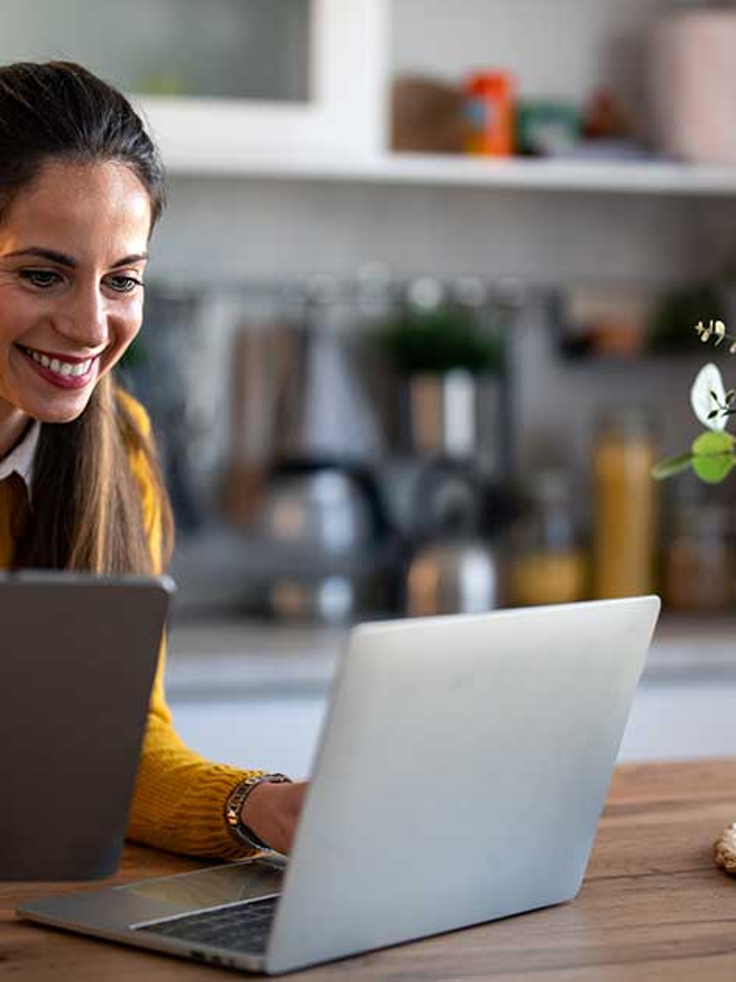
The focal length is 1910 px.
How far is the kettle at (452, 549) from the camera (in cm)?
305.9
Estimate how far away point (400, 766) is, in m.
1.18
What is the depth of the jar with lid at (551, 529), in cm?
316.4
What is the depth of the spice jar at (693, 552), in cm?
324.0
